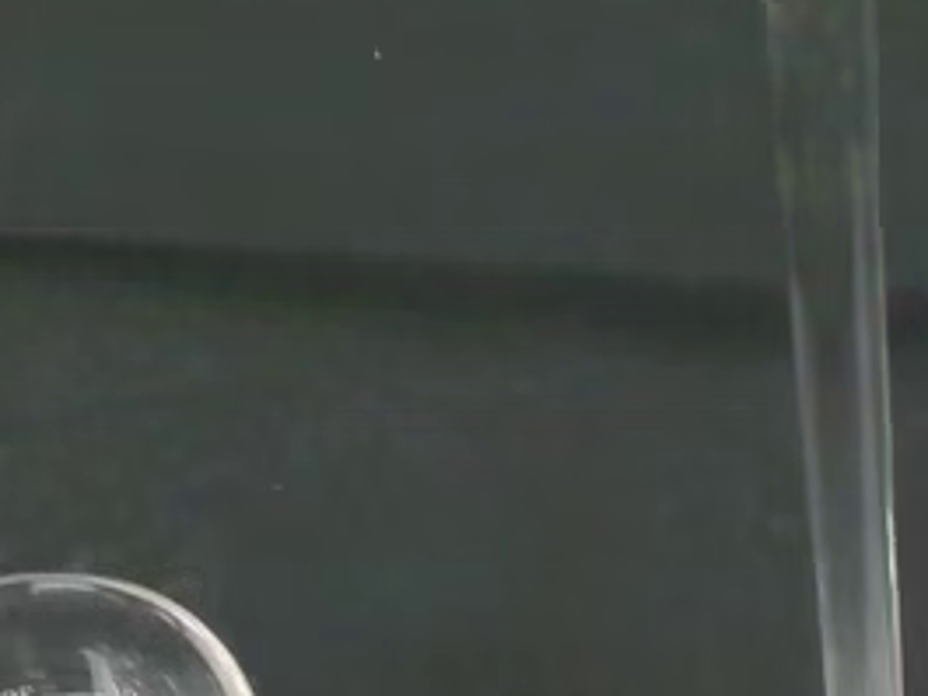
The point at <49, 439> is 0 millimeters above the table.
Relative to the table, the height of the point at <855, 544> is 173 millimeters.
